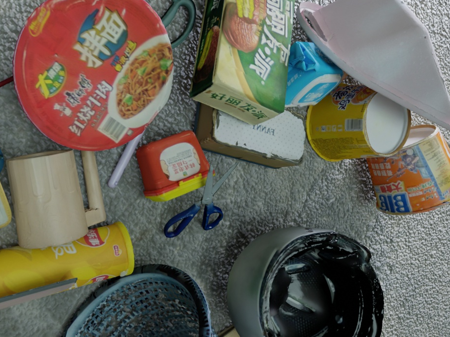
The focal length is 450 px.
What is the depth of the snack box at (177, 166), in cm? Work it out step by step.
Opposite edges: (142, 183), (208, 162)
True span ≈ 9.4 cm
Span in the image = √((208 − 142)² + (183 − 162)²) = 69 px
Distance from the camera = focal length × true span / span in the image = 450 × 9.4 / 69 = 61.3 cm
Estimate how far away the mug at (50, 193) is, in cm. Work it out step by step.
Opposite edges: (49, 151), (64, 244)
True span ≈ 11.7 cm
Span in the image = √((64 − 49)² + (244 − 151)²) = 94 px
Distance from the camera = focal length × true span / span in the image = 450 × 11.7 / 94 = 56.0 cm
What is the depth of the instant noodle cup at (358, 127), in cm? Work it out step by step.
Opposite edges: (305, 122), (410, 122)
True span ≈ 17.2 cm
Span in the image = 410 − 305 = 105 px
Distance from the camera = focal length × true span / span in the image = 450 × 17.2 / 105 = 73.7 cm
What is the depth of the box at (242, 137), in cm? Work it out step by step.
Opposite edges: (194, 130), (305, 139)
True span ≈ 16.5 cm
Span in the image = √((305 − 194)² + (139 − 130)²) = 111 px
Distance from the camera = focal length × true span / span in the image = 450 × 16.5 / 111 = 66.9 cm
